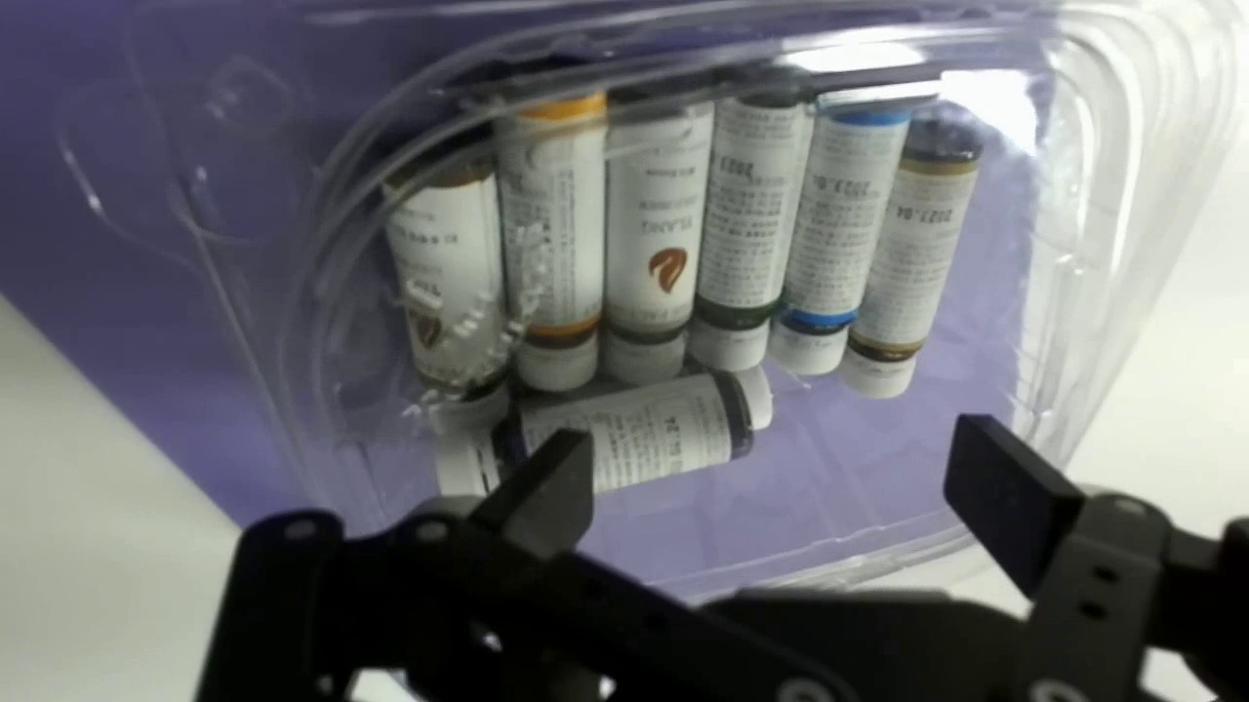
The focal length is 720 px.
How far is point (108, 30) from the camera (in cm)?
13.9
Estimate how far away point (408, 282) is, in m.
0.165
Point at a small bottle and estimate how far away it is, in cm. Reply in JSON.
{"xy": [674, 427], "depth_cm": 18.4}
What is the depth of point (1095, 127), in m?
0.209
